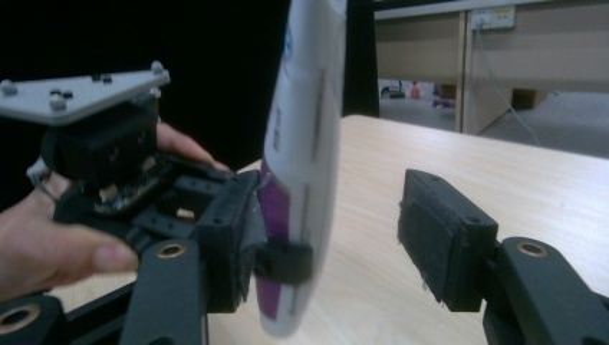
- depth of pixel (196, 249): 7 cm.
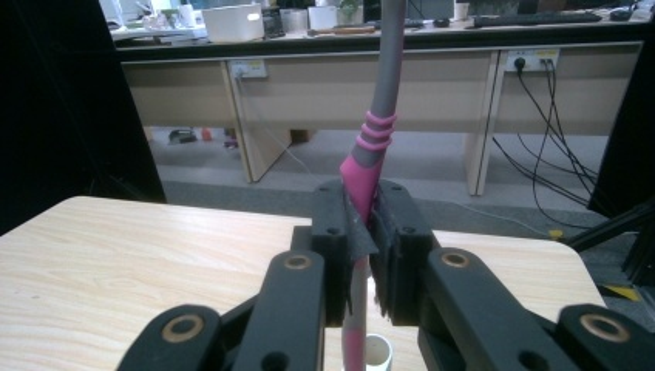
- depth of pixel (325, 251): 8 cm.
